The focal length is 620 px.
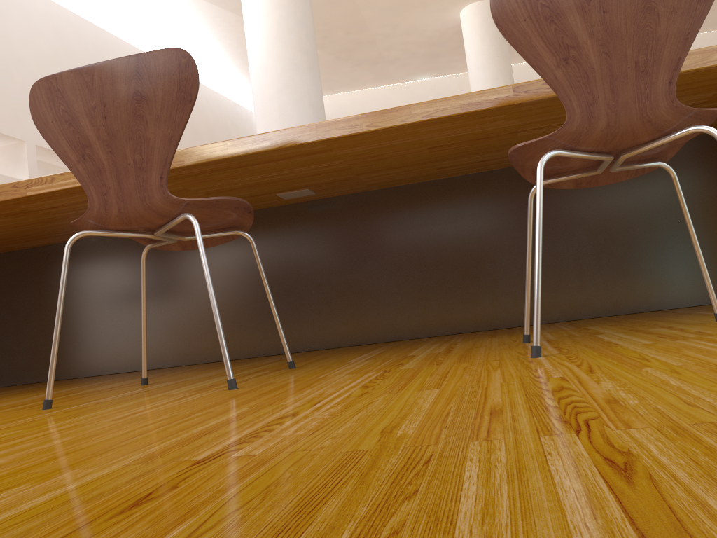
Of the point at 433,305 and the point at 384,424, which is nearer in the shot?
the point at 384,424

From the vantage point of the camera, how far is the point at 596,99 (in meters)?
1.09

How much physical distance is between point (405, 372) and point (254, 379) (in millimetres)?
411

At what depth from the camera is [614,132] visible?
3.62 ft

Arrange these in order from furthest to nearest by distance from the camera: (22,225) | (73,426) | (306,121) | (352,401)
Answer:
(306,121) → (22,225) → (73,426) → (352,401)

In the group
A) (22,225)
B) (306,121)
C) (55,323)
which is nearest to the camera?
(55,323)

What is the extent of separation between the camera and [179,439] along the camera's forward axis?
68 centimetres

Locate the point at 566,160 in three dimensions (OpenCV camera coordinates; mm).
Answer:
(402, -210, 1199)

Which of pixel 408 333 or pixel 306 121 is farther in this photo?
pixel 306 121

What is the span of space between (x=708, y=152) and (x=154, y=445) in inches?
79.8

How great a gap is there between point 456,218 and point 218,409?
147 centimetres

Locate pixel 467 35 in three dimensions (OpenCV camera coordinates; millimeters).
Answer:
(1079, -2313, 6151)

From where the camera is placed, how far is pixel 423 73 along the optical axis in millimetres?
7710

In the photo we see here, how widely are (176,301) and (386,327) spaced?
0.84 meters

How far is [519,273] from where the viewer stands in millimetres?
2155

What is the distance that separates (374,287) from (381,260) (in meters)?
0.10

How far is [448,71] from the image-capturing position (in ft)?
25.4

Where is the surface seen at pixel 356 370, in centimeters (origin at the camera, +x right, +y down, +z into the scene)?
(0, 21, 126)

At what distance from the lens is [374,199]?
7.47ft

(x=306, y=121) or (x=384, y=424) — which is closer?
(x=384, y=424)

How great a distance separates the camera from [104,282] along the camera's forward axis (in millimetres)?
2500

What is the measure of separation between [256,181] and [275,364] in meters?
0.57

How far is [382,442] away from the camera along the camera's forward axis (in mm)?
528
